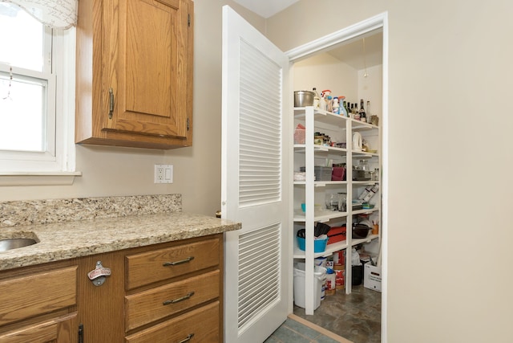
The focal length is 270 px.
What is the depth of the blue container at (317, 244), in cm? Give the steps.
Endpoints: (297, 244), (326, 245)
Physical size ≈ 27.7 cm
Size in pixels = sqrt((326 - 297)^2 + (245 - 244)^2) = 29 px
Depth = focal length * physical size / size in pixels = 270 * 27.7 / 29 = 257.9 cm
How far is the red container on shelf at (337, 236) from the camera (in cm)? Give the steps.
Endpoints: (345, 225), (327, 244)
Physical size ≈ 27.5 cm
Size in pixels = sqrt((345 - 327)^2 + (244 - 225)^2) = 26 px
Depth = focal length * physical size / size in pixels = 270 * 27.5 / 26 = 285.6 cm
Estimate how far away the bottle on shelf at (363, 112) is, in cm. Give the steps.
Endpoints: (360, 99), (363, 122)
Physical size ≈ 28.2 cm
Size in pixels = sqrt((363 - 360)^2 + (122 - 99)^2) = 23 px
Depth = focal length * physical size / size in pixels = 270 * 28.2 / 23 = 331.0 cm
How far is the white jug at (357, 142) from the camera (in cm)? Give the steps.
Endpoints: (357, 131), (357, 150)
Physical size ≈ 22.2 cm
Size in pixels = 150 - 131 = 19 px
Depth = focal length * physical size / size in pixels = 270 * 22.2 / 19 = 315.5 cm
